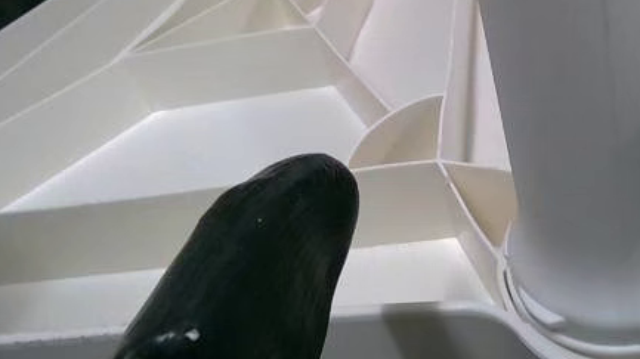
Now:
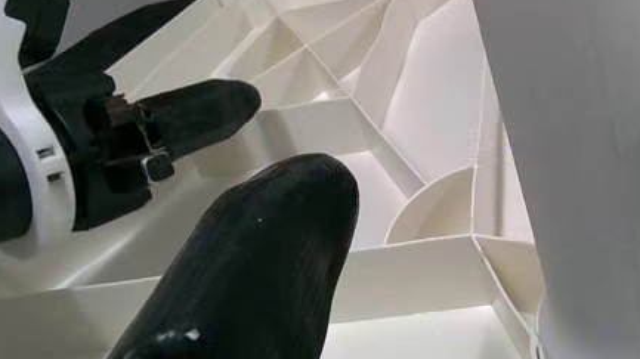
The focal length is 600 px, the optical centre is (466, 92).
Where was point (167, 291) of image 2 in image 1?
on the gripper
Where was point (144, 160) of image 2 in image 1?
moved
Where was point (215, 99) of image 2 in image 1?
moved
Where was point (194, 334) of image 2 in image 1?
on the gripper
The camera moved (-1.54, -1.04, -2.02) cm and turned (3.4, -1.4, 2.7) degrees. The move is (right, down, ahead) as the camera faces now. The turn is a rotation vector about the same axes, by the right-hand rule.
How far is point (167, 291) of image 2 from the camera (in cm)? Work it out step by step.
Match in image 1: it moves with the camera, so can't triangulate
Depth ≈ 6.3 cm
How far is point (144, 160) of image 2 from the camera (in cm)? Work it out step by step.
Match in image 1: it moved, so can't triangulate
Depth ≈ 23.7 cm
